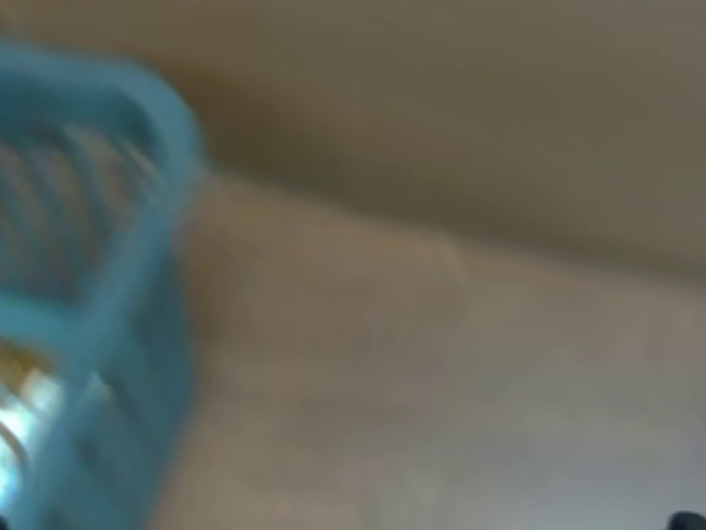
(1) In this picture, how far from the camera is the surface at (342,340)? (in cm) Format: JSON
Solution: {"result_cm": 63.4}
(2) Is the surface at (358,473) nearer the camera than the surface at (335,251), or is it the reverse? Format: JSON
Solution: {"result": "surface at (358,473)"}
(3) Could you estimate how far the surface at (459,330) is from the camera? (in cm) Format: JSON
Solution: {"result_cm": 63.9}
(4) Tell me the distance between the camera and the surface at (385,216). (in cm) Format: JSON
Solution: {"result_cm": 70.5}
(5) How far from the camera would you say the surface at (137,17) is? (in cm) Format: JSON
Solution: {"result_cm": 61.9}
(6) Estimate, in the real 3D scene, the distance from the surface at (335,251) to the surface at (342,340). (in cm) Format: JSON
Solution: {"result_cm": 8.8}
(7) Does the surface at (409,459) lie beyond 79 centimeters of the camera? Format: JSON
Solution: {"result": false}
